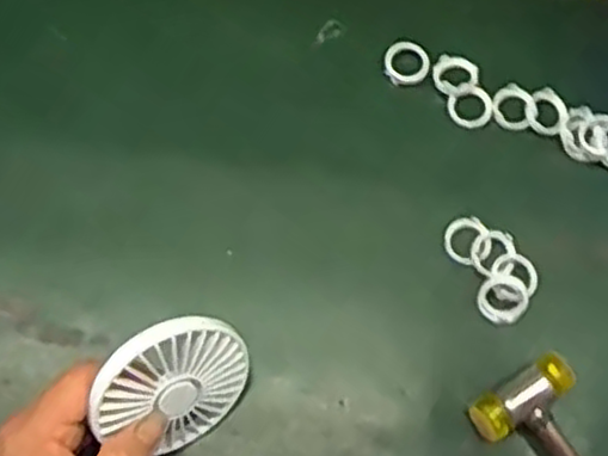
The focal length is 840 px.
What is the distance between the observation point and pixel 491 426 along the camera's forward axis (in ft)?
1.534

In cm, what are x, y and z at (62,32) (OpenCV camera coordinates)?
(-16.2, -13.1, 56.5)

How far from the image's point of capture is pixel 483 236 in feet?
1.677

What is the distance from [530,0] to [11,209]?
369 millimetres

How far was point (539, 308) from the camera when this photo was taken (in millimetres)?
497

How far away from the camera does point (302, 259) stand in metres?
0.514

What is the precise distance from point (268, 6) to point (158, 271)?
0.198 metres

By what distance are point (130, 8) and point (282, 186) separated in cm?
16.5

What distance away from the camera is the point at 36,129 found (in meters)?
0.546

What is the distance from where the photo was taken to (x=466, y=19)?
1.836 ft

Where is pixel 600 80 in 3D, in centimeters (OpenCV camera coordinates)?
(19.5, -9.7, 54.8)

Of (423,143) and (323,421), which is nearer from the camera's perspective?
(323,421)

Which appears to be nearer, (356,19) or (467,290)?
(467,290)

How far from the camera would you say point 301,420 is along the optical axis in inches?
19.05

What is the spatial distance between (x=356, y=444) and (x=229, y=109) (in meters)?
0.229

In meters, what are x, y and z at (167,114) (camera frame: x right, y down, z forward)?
(-0.090, -0.075, 0.553)

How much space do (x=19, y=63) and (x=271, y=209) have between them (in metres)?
0.195

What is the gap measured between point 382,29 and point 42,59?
0.227 m

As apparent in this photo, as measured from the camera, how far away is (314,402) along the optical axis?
48.7cm

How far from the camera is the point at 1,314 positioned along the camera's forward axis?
0.496 m
